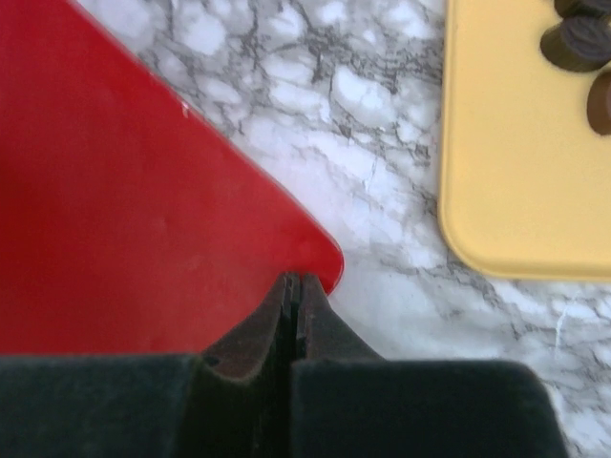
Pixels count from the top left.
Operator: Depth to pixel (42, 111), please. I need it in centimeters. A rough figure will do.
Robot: 15cm
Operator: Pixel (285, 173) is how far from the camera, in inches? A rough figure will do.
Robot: 9in
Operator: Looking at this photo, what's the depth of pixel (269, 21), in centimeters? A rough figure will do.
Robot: 22cm
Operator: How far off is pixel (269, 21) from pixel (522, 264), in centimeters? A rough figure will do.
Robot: 18cm
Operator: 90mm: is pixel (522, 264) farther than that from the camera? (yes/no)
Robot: yes
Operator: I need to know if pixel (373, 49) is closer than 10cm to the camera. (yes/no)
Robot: no
